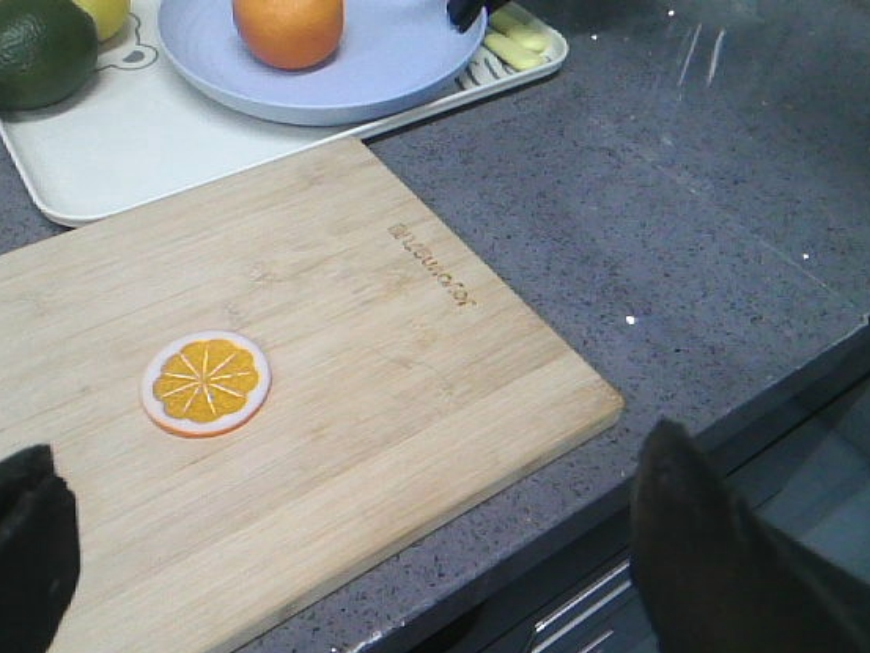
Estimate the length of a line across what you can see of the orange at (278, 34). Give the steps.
Physical span: about 6.6 cm
Endpoints: (241, 34), (340, 34)
Apparent span = 340 - 241 = 99 px
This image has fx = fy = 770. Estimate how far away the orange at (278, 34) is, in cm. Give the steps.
Depth = focal length * physical span / apparent span = 770 * 6.6 / 99 = 51.3 cm
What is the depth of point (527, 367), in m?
0.358
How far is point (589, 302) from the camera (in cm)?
40.4
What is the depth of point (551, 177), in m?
0.472
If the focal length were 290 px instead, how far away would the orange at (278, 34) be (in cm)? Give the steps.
Depth = focal length * physical span / apparent span = 290 * 6.6 / 99 = 19.3 cm
